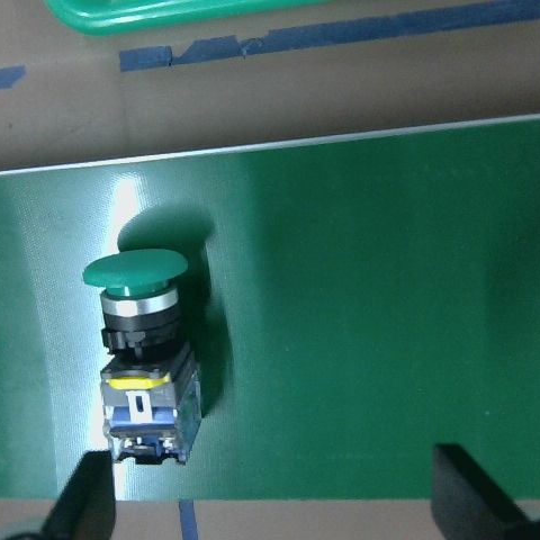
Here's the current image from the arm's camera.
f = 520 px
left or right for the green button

left

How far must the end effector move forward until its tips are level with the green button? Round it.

around 1 inch

